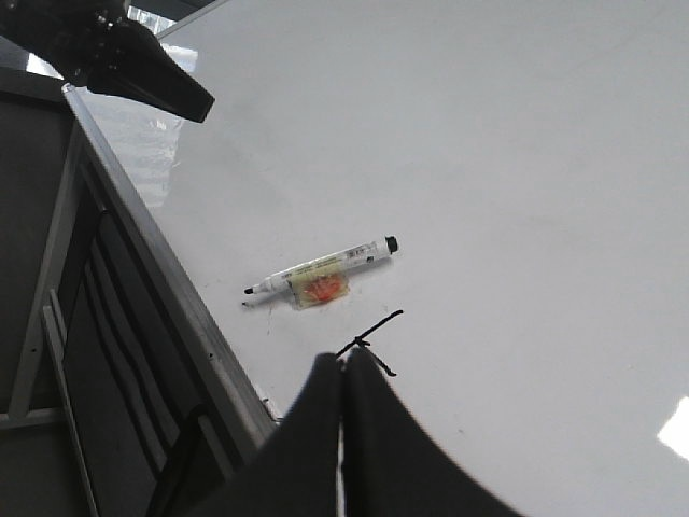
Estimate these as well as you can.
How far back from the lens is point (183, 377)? 48 cm
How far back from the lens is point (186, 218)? 55 cm
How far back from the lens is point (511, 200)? 44 cm
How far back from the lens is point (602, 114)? 46 cm
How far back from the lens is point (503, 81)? 53 cm
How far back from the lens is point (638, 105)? 45 cm
